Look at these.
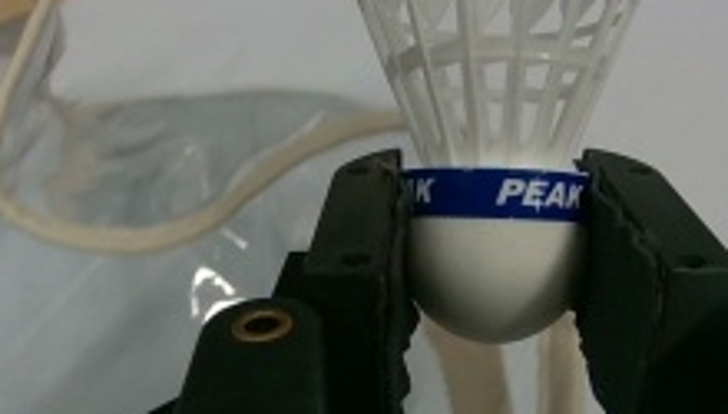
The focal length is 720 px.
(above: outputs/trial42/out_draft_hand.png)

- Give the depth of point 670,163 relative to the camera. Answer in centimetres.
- 33.7 centimetres.
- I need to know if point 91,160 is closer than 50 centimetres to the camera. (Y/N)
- Y.
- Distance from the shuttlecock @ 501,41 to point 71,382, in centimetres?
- 28.6 centimetres.
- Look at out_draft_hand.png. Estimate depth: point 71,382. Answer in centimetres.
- 31.5 centimetres.
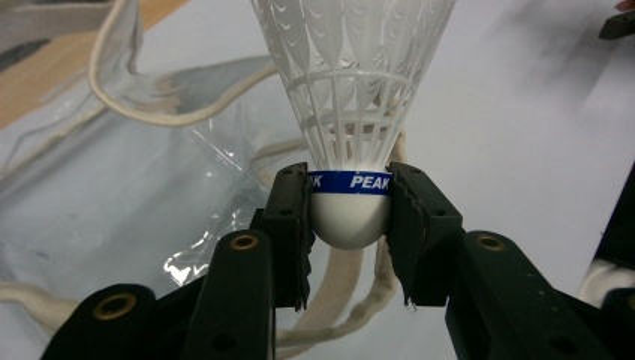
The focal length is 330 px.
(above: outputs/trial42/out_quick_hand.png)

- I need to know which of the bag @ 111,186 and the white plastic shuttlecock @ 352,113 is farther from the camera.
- The bag.
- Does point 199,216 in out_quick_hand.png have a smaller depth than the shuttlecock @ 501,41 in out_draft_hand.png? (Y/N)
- N.
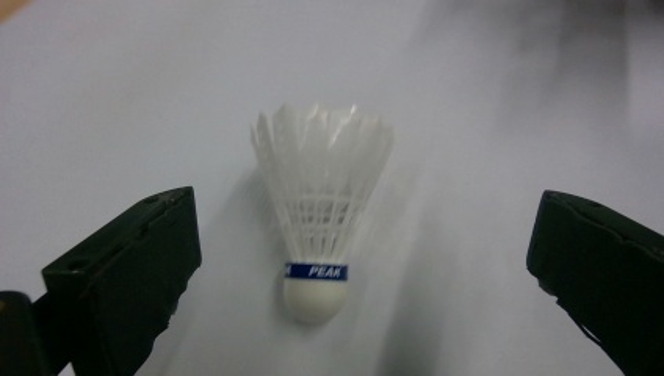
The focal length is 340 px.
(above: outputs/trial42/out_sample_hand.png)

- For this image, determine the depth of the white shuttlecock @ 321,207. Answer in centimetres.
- 12.8 centimetres.
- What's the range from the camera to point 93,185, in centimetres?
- 17.9 centimetres.
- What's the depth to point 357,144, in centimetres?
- 13.0 centimetres.
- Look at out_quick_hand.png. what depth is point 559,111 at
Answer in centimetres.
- 33.6 centimetres.
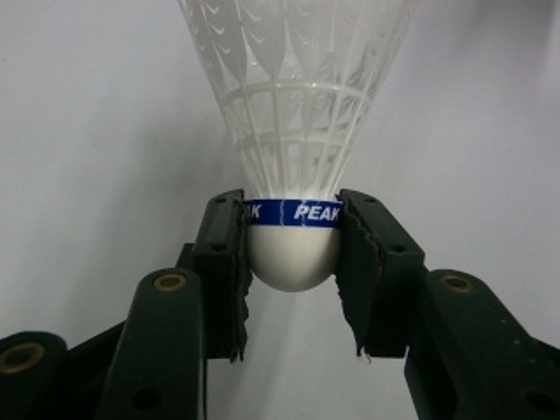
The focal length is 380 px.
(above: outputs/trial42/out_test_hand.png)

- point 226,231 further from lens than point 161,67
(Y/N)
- N.
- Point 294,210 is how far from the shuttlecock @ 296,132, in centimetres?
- 1.9 centimetres.
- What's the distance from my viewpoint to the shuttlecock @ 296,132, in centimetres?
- 8.5 centimetres.
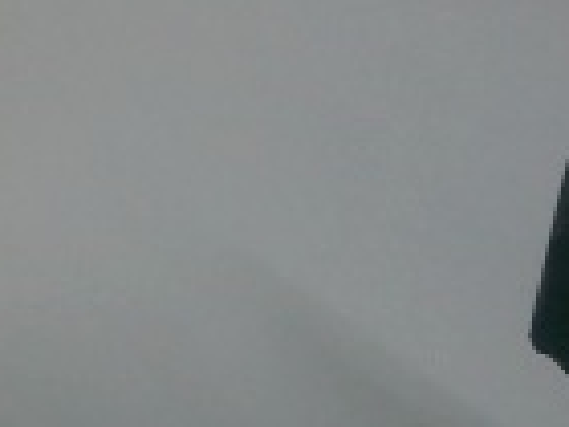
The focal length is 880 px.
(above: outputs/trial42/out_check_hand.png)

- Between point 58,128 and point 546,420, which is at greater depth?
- Point 58,128.
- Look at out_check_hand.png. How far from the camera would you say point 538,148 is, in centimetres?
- 23.5 centimetres.
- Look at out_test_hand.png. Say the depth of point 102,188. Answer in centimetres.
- 16.3 centimetres.
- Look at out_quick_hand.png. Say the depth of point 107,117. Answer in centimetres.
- 31.5 centimetres.
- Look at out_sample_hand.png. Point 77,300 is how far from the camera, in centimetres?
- 5.6 centimetres.
